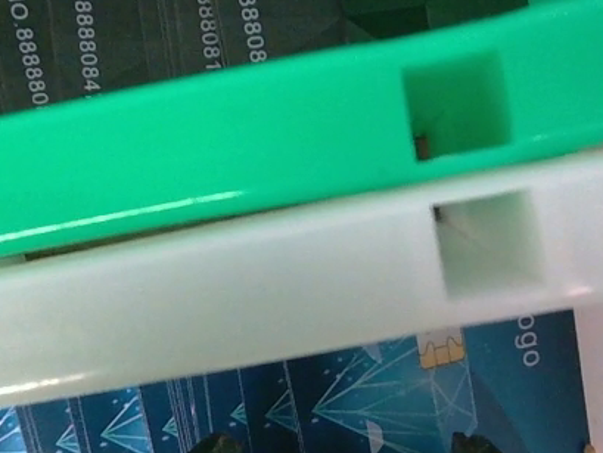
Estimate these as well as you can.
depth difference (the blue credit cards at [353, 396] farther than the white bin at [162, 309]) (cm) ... 5.6
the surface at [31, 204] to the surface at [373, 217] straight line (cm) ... 2.6
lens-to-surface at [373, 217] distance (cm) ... 4.2
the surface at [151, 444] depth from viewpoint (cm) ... 10.4
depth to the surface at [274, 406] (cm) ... 10.3
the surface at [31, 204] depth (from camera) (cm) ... 4.5
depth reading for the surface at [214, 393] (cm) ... 10.3
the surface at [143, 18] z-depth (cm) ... 10.4
